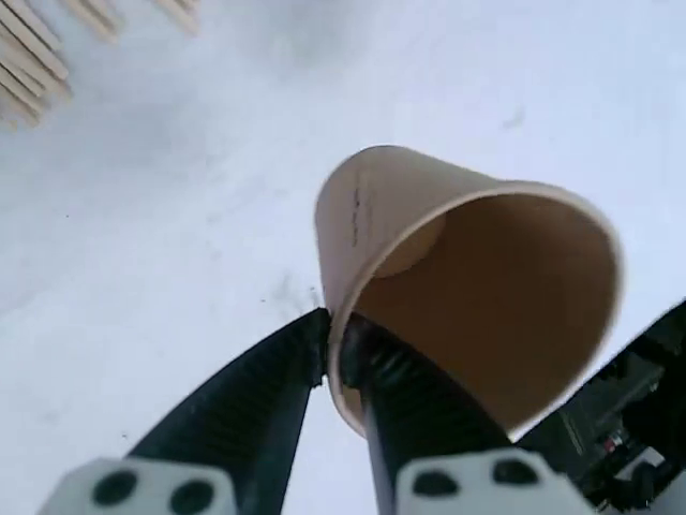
The camera sees the spot at pixel <467, 30> at a depth of 31 cm.
In terms of distance to the camera, between the spot at pixel <160, 89> and the spot at pixel <338, 467> the larger belongs to the spot at pixel <338, 467>.
The actual distance between the spot at pixel <193, 367> and the spot at pixel <86, 387> is close to 6 cm.
The range from the camera to the spot at pixel <46, 351> is 27 cm.
In this image, the depth of the spot at pixel <86, 387> is roughly 29 cm.
The range from the camera to the spot at pixel <61, 382> is 28 cm.
